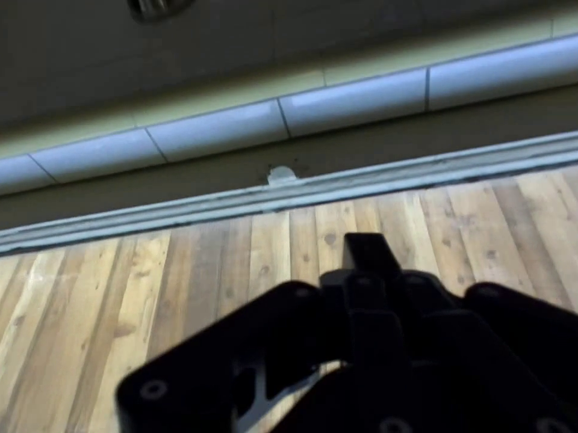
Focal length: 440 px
excess range of pixel <441, 127> relative to pixel <276, 395> (m) = 0.228
excess range of pixel <61, 34> relative to pixel <360, 82> (m) = 0.109
distance from camera to pixel <103, 92> (m) = 0.361
pixel <23, 73> distance from lens (m) = 0.407
depth at pixel <254, 39> (m) = 0.346
